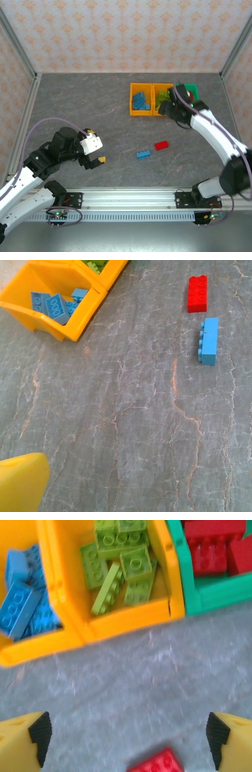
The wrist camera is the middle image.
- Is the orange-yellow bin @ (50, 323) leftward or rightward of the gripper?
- left
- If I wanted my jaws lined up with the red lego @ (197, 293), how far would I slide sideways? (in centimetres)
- right 7.8 centimetres
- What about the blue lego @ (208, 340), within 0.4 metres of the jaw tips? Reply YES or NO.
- YES
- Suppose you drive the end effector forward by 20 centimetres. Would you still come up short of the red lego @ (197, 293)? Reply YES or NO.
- YES
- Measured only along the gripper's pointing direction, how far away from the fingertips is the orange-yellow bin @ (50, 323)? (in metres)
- 0.282 metres
